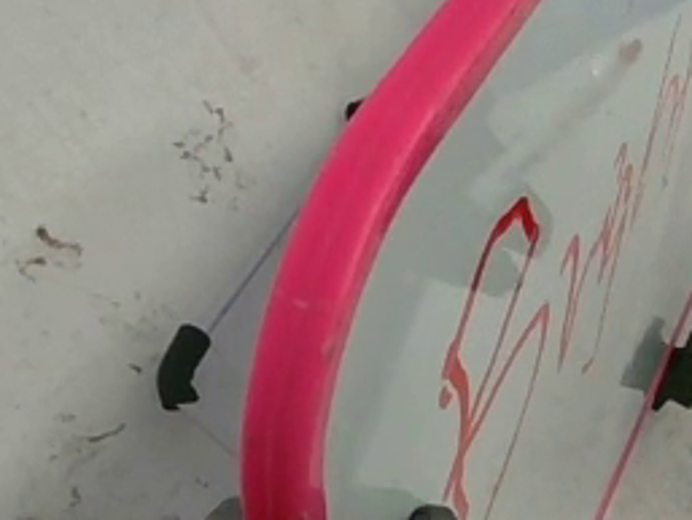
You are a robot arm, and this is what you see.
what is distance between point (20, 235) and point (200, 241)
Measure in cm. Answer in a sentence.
The distance of point (20, 235) from point (200, 241) is about 5.8 centimeters.
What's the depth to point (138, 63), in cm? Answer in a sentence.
Relative to the camera, point (138, 63) sits at a depth of 38.5 centimeters.
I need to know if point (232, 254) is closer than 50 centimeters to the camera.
yes
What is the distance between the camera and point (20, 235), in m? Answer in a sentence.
Seen from the camera, point (20, 235) lies at a depth of 0.341 meters.
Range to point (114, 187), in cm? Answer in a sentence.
The range from the camera to point (114, 187) is 36.4 centimeters.
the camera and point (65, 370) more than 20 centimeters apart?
yes
